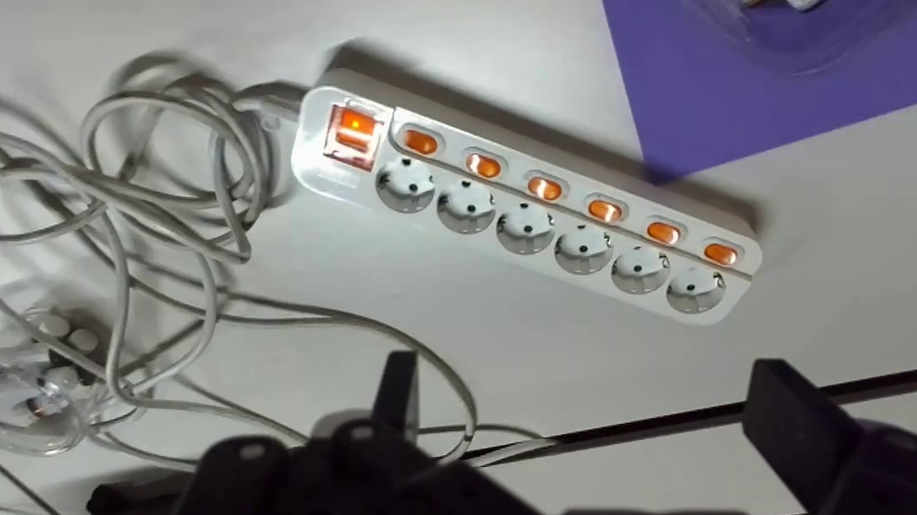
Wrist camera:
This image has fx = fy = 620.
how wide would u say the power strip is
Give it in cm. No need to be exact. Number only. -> 8
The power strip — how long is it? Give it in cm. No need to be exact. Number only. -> 31
